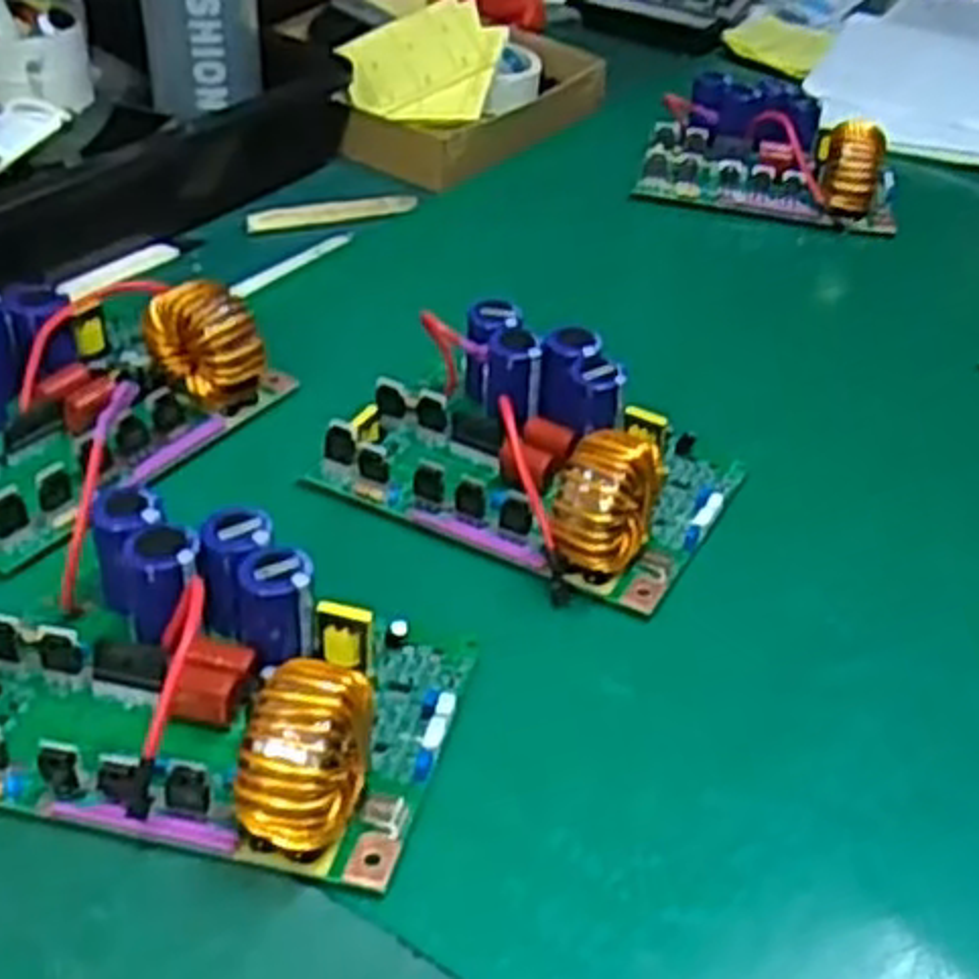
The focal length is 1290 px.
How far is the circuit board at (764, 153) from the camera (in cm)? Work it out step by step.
Edges: (647, 144), (893, 187)
Actual span ~ 18.9 cm
Span in the image = sqrt((893 - 647)**2 + (187 - 144)**2) = 250 px
Depth = focal length * actual span / span in the image = 1290 * 18.9 / 250 = 97.5 cm
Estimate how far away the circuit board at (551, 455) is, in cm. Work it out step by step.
Edges: (380, 378), (715, 525)
Actual span ~ 18.6 cm
Span in the image = sqrt((715 - 380)**2 + (525 - 378)**2) = 366 px
Depth = focal length * actual span / span in the image = 1290 * 18.6 / 366 = 65.6 cm
